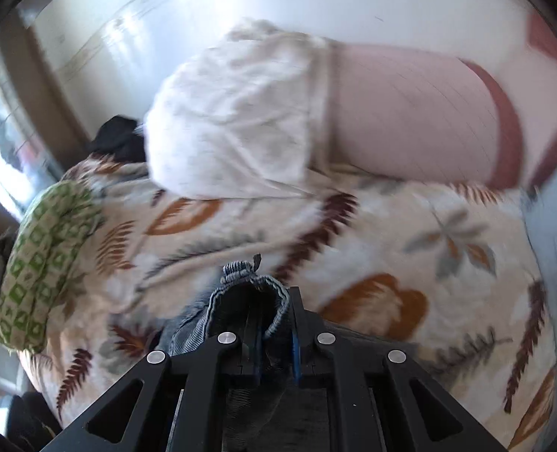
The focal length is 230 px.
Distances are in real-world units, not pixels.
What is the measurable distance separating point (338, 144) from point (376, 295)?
26.0 centimetres

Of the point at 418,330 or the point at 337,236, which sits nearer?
the point at 418,330

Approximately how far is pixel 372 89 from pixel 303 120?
0.454ft

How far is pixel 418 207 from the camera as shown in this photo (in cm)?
32.9

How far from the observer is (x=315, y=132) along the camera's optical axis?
0.35 metres

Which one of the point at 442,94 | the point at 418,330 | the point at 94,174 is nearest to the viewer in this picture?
the point at 418,330

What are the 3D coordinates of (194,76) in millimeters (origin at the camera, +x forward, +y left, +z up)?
(366, 164, 300)

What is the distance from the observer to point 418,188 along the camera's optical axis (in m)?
0.35

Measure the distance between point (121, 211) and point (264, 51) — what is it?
47.1 cm

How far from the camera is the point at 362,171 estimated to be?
1.312 ft

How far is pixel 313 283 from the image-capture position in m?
0.28

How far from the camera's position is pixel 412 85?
0.972ft

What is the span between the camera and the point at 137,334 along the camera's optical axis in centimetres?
27.5

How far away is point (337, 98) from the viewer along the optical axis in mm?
341

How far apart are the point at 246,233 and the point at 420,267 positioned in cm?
26.3

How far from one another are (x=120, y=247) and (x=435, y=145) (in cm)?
63.9

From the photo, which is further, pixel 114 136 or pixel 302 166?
pixel 114 136

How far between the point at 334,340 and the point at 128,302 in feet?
1.20

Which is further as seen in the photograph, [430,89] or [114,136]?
[114,136]

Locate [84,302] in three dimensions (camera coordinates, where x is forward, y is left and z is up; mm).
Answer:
(319, 390, -150)

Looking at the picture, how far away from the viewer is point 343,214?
1.123 ft

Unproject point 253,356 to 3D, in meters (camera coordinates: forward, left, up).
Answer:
(0.071, 0.008, -0.046)

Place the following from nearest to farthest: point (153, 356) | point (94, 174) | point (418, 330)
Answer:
point (153, 356) < point (418, 330) < point (94, 174)
